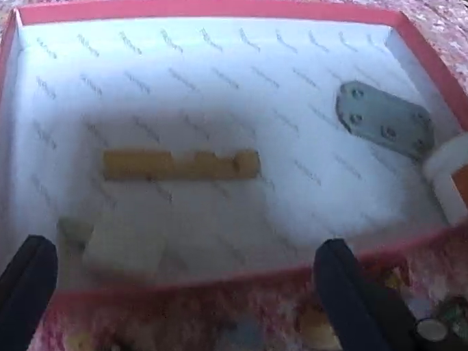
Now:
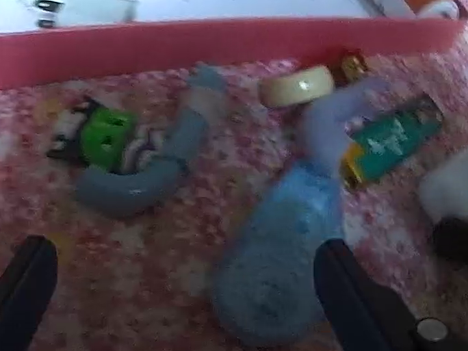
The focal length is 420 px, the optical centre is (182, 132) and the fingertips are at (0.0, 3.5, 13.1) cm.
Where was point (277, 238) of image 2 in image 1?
out of view
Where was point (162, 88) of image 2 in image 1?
[197, 321]
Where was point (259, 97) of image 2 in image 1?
[295, 323]
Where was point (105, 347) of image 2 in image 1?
out of view
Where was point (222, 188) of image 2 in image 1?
out of view
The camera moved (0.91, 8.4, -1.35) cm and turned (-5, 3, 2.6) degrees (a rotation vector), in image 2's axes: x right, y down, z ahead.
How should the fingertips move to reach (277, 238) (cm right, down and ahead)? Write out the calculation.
In image 1: out of view, so can't triangulate
Estimated depth ≈ 14.1 cm
Right of the camera ≈ 3.3 cm
Down from the camera ≈ 3.7 cm
Offset = (right, down, depth) - fingertips = (3.3, 3.7, 14.1) - (0.0, 3.5, 13.1) = (3.3, 0.2, 1.0) cm
Is that point where the fingertips would close? maybe
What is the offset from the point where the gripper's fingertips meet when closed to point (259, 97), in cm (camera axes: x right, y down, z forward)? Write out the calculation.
In image 1: (295, 323)
Lens distortion: too large to triangulate
Estimated depth ≈ 19.0 cm
Right of the camera = (x - centre x) × depth / focal length = (259 - 182) × 19.0 / 420 = 3.5 cm
Down from the camera = (y - centre y) × depth / focal length = (97 - 132) × 19.0 / 420 = -1.6 cm
Offset = (right, down, depth) - fingertips = (3.5, -1.6, 19.0) - (0.0, 3.5, 13.1) = (3.5, -5.1, 5.9) cm
Is that point where the fingertips would close? no
